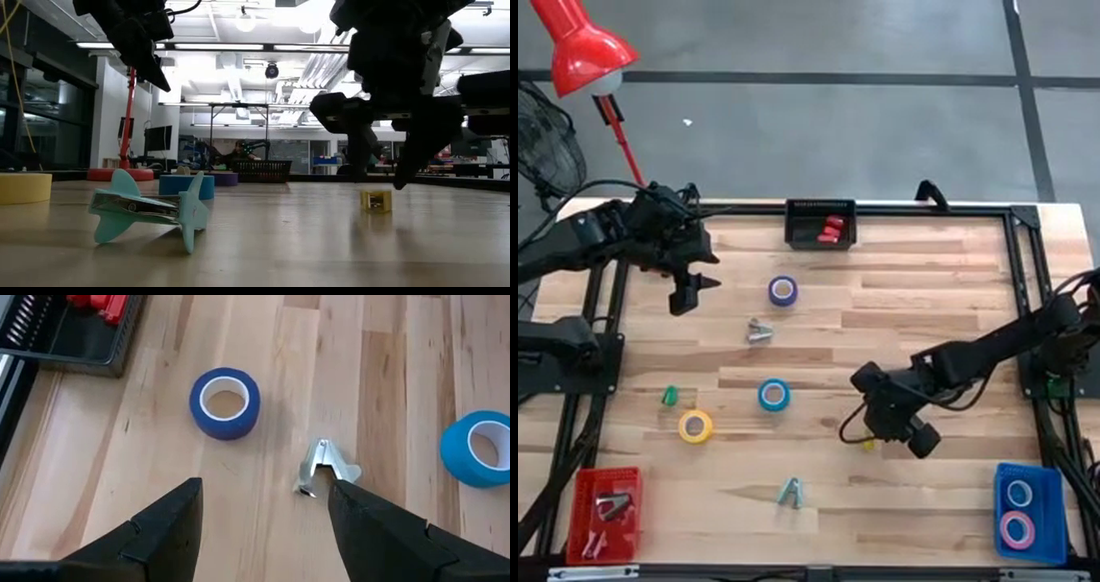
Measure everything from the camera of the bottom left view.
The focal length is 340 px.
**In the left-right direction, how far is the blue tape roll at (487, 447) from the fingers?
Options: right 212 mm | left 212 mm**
right 212 mm

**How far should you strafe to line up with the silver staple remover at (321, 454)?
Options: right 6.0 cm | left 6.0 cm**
right 6.0 cm

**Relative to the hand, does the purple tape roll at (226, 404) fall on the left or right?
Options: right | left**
left

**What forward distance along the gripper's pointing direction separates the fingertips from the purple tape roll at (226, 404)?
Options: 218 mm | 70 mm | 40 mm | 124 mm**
218 mm

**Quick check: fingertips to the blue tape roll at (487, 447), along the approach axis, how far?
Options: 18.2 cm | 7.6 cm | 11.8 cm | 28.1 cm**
18.2 cm

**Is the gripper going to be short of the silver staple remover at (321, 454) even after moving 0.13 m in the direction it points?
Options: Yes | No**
Yes

